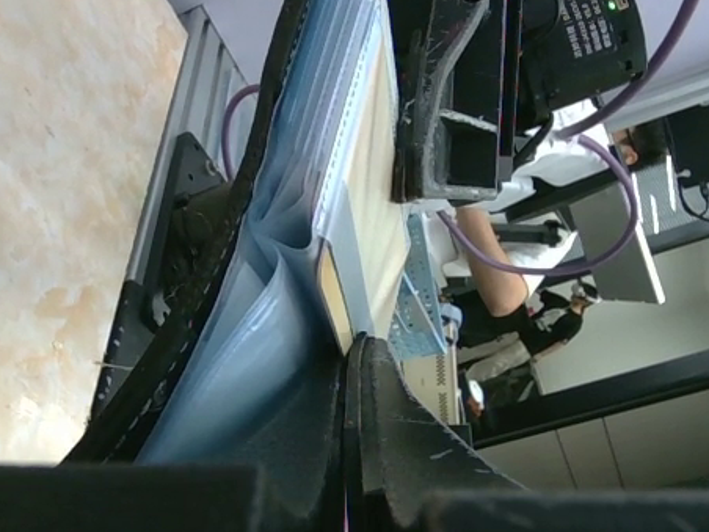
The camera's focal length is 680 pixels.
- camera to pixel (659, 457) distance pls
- 427.0cm
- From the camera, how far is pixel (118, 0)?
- 52.3cm
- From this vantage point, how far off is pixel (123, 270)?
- 41.2cm
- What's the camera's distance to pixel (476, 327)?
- 523.5cm
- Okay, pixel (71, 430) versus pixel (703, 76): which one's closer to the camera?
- pixel (71, 430)
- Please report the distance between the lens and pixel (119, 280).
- 40.6cm
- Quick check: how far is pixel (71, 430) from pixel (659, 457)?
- 459.7cm
